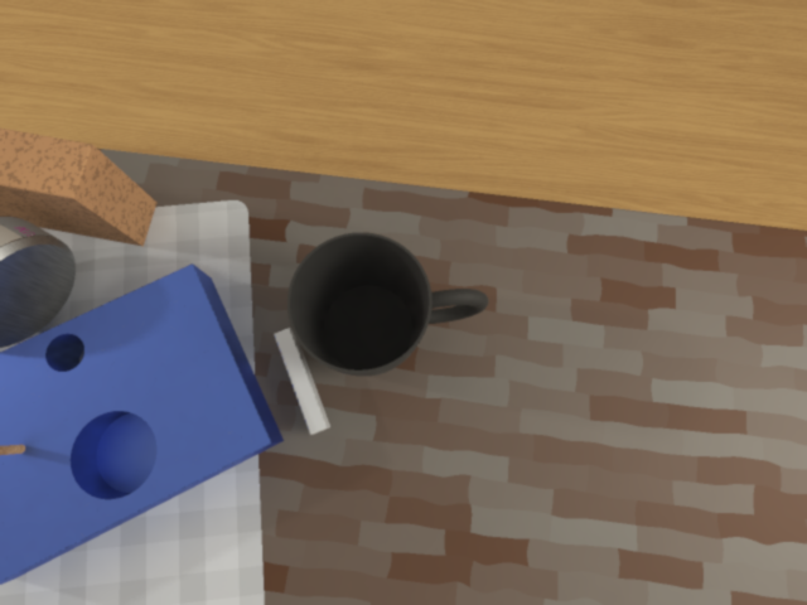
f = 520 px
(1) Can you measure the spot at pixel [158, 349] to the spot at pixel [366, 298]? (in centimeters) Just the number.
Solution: 14
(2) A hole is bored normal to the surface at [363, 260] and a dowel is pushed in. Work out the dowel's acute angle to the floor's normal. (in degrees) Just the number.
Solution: 86
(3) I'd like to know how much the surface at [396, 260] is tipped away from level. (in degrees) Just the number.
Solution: 87
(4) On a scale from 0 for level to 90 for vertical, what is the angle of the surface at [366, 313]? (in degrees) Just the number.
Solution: 0
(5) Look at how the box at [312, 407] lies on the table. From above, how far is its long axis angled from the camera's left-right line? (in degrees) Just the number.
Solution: 68
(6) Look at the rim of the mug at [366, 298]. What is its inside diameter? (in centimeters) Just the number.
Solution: 8
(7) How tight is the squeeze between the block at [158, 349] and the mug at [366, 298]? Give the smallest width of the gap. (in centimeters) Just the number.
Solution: 5
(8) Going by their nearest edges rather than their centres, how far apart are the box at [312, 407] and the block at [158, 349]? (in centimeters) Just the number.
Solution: 2
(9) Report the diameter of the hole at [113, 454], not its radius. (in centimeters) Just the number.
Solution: 5
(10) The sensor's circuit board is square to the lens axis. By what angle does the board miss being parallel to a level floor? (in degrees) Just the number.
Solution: 13
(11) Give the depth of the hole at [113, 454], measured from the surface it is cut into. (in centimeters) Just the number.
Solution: 3
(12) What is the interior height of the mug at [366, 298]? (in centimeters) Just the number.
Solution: 9
